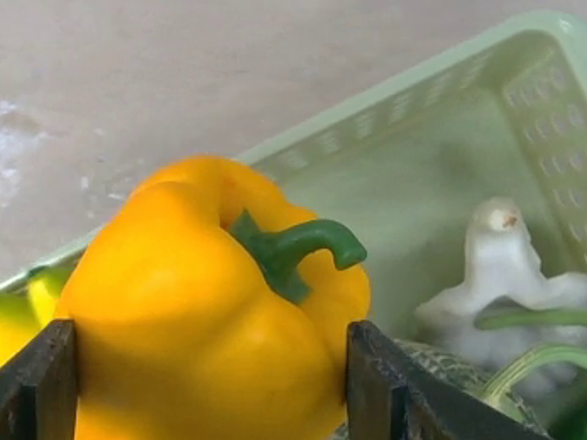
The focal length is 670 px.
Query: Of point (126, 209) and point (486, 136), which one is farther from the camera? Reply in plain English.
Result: Farther: point (486, 136)
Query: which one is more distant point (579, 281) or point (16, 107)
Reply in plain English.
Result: Point (16, 107), it's more distant.
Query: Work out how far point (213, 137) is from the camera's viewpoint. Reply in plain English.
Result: 31.7 centimeters or so.
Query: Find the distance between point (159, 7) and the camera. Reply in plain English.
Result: Estimated at 31.8 centimeters.
